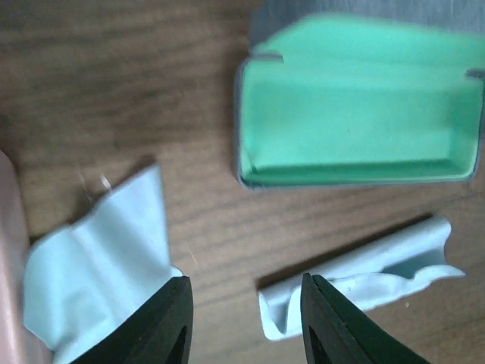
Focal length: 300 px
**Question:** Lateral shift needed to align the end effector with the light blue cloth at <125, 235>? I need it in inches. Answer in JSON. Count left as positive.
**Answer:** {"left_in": 2.4}

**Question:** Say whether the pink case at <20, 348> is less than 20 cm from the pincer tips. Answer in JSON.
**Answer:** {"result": true}

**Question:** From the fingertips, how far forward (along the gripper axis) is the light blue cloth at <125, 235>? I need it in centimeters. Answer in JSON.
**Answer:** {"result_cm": 5.4}

